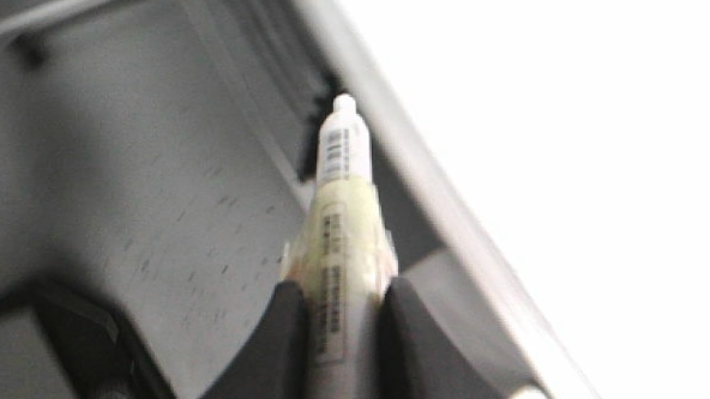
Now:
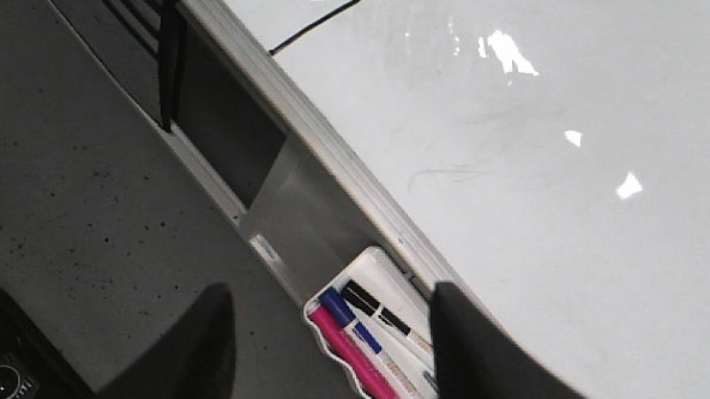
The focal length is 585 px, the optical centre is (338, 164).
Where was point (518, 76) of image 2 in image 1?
out of view
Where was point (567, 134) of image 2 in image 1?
out of view
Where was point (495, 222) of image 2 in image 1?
out of view
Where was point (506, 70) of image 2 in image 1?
out of view
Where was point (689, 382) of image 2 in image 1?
out of view
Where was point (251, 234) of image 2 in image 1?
hidden
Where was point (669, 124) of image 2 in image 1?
out of view
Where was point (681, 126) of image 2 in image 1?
out of view
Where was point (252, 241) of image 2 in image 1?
hidden
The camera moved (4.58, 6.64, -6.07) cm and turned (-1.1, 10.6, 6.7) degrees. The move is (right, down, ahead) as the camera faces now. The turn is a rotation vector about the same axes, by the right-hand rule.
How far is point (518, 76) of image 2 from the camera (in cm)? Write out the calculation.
Match in image 1: out of view, so can't triangulate
Depth by eye: about 30.0 cm
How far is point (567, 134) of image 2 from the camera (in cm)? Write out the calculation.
Match in image 1: out of view, so can't triangulate
Depth by eye: about 29.7 cm
